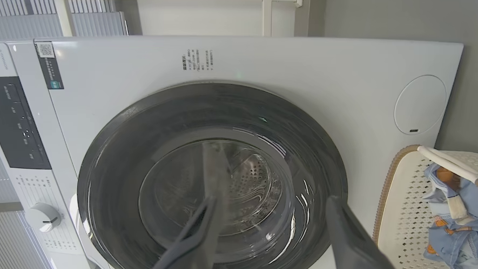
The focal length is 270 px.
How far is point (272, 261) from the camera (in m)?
0.564
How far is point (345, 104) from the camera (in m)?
0.446
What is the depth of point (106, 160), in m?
0.391
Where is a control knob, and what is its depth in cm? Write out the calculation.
Location: (43, 216)
Edges: (34, 204), (51, 229)
Span in the image = √((51 − 34)² + (229 − 204)²) = 30 px
True span ≈ 5.3 cm
Depth = focal length × true span / span in the image = 270 × 5.3 / 30 = 47.7 cm
